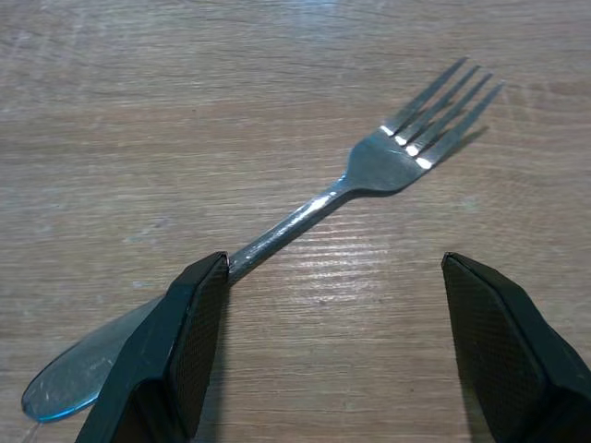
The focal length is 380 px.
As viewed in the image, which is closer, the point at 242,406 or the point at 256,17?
the point at 242,406

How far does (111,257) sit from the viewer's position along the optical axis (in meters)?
0.114

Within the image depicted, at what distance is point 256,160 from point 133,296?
5.7 cm

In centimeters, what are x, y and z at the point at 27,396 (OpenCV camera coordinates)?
(-7.2, 4.9, 10.0)

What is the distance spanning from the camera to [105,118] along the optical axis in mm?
137

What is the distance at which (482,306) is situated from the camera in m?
0.084

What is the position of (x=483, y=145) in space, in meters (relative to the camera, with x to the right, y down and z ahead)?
(0.063, -0.023, 0.124)

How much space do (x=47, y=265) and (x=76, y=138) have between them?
47mm

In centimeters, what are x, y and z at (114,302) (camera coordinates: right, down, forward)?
(-5.3, 2.6, 10.9)

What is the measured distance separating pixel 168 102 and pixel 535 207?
0.423 ft

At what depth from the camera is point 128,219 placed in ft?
0.388

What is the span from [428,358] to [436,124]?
76 millimetres

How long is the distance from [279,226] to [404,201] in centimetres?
4.1

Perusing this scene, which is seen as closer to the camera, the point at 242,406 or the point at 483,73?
the point at 242,406

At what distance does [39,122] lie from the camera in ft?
0.454

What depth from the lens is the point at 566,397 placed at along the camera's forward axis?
61 mm

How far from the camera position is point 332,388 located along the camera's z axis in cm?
9.9

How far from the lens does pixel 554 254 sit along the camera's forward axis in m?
0.108

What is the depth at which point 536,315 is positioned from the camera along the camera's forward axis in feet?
0.240

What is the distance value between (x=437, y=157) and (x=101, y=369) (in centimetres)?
11.8
